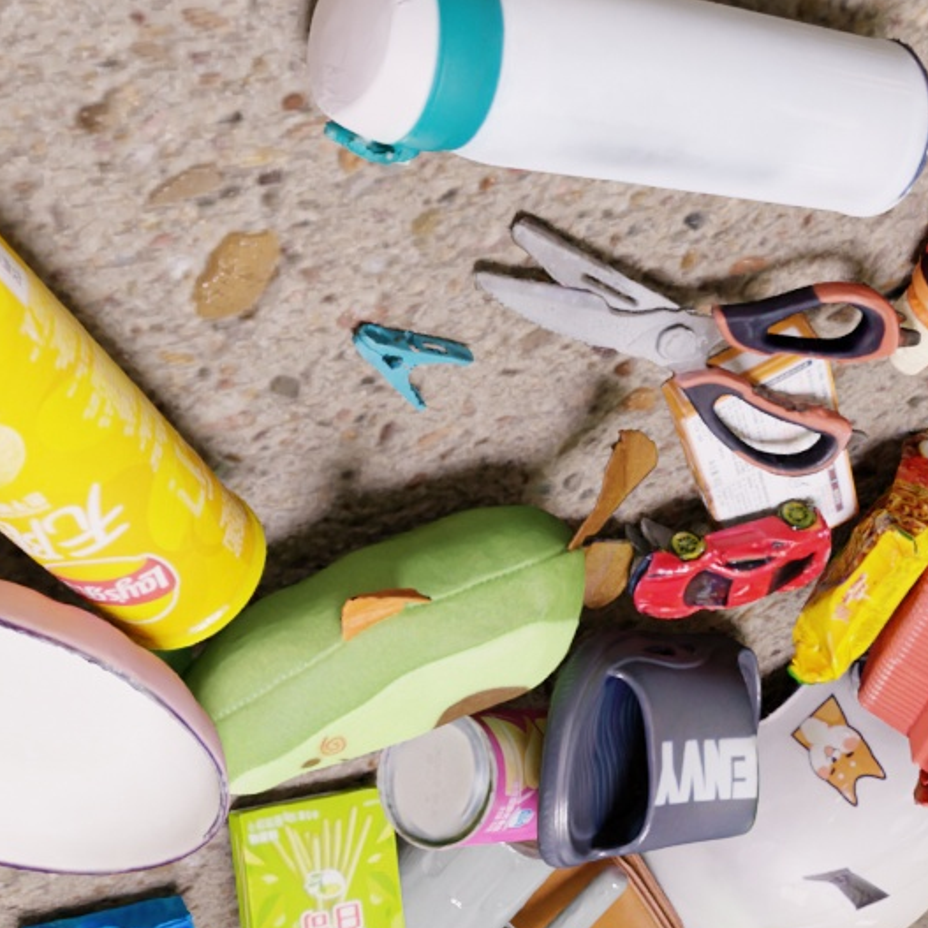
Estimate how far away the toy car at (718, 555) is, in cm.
80.9
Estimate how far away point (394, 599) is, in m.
0.67
